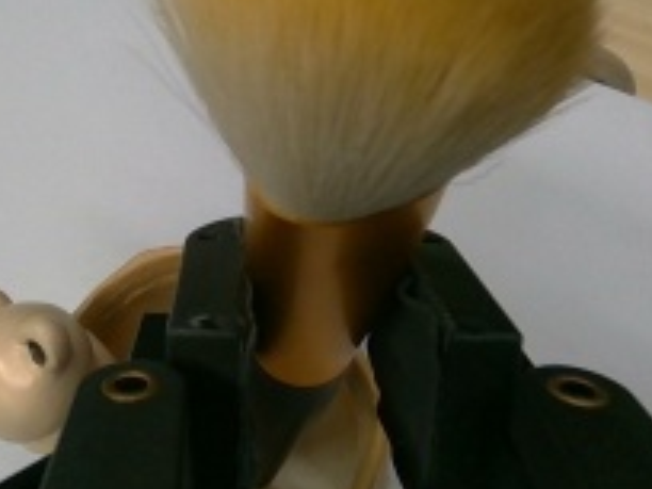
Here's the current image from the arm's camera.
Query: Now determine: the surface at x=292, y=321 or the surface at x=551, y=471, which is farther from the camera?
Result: The surface at x=292, y=321.
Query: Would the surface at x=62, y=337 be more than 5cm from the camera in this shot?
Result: Yes.
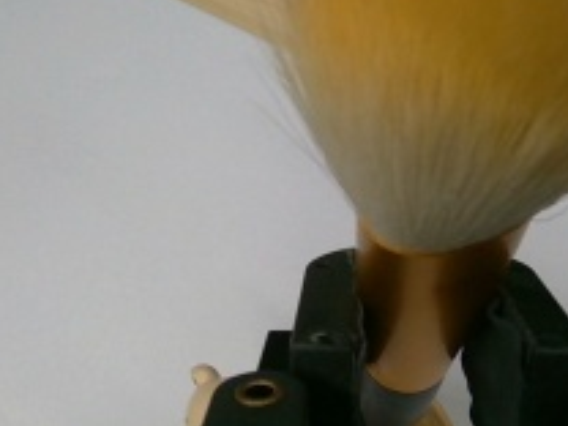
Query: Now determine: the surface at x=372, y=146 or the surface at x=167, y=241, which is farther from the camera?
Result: The surface at x=167, y=241.
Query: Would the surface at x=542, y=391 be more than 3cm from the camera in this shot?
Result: Yes.
